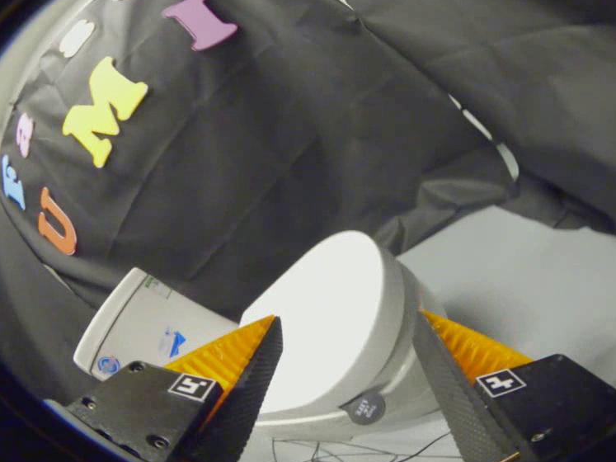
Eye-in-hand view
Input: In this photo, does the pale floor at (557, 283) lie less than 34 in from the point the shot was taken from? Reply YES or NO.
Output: YES
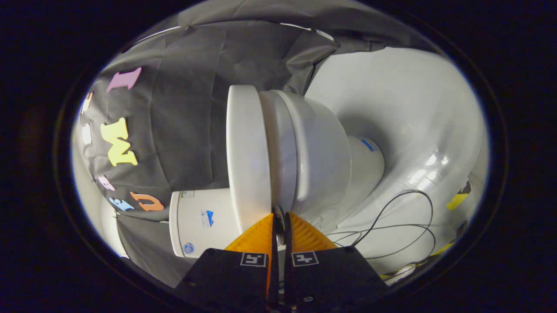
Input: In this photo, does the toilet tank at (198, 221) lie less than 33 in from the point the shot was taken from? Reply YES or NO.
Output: YES
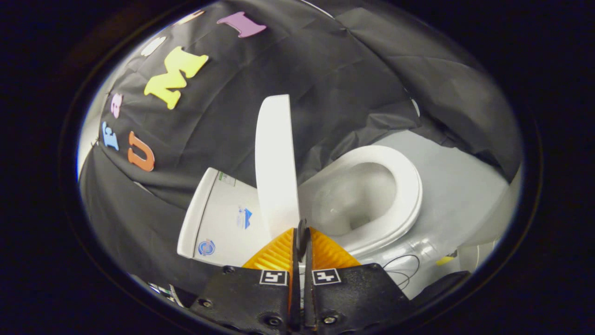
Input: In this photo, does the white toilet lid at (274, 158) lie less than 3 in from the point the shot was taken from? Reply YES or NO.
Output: NO
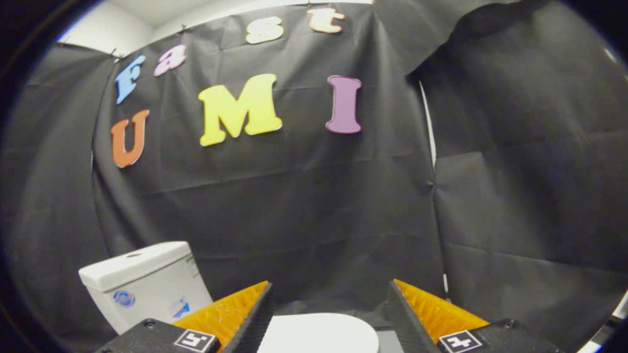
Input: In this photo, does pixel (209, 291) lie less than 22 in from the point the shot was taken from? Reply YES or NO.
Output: NO
